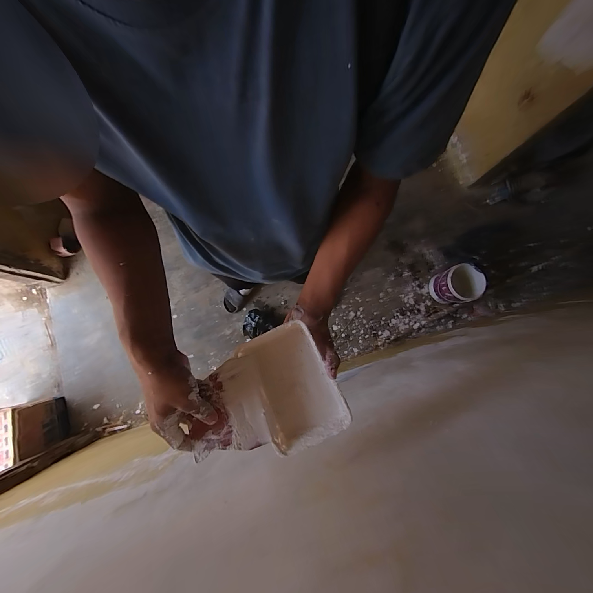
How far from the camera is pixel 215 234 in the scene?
35.9cm

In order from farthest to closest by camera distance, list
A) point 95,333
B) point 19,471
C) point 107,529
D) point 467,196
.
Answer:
point 467,196
point 95,333
point 19,471
point 107,529

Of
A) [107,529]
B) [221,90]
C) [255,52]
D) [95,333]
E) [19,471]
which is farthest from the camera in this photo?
[95,333]

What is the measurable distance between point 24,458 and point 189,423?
3.838 ft

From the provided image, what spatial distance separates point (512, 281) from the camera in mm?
1374

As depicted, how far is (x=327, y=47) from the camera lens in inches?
6.02

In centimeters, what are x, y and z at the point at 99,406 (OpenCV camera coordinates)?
(-92.7, 51.7, 116.9)

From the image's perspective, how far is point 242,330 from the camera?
4.167ft

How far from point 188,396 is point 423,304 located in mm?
1300

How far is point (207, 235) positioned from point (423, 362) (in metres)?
0.79

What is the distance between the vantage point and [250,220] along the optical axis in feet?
1.09

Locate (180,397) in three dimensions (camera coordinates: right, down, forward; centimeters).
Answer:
(-14.2, 12.4, 30.5)

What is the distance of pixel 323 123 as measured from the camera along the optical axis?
20.0cm

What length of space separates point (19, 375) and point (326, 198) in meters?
1.78

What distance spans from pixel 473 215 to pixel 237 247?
1.40m

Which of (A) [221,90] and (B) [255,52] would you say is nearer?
(B) [255,52]

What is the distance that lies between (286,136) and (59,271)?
154.6 cm

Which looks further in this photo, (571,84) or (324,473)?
(571,84)

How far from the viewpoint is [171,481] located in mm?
512

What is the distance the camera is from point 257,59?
0.517ft

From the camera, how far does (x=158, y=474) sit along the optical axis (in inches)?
22.41

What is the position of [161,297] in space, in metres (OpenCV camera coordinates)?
(-0.193, 0.002, 0.356)
